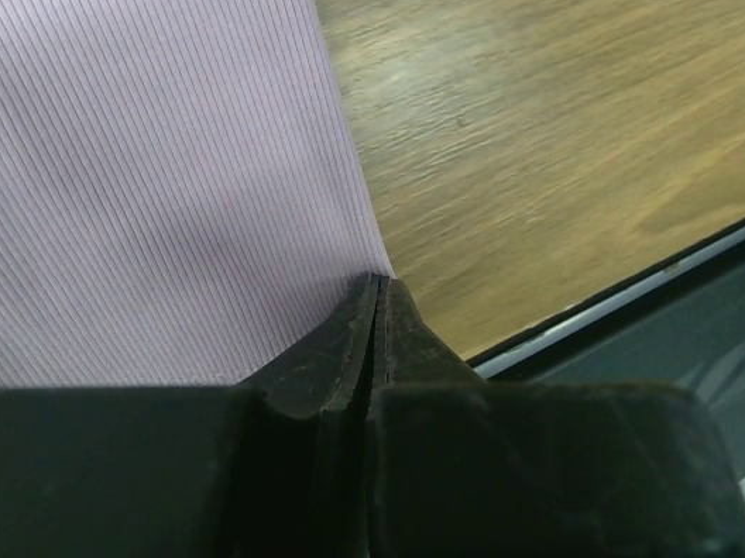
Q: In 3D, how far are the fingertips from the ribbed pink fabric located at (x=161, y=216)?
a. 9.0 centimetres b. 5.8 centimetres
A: b
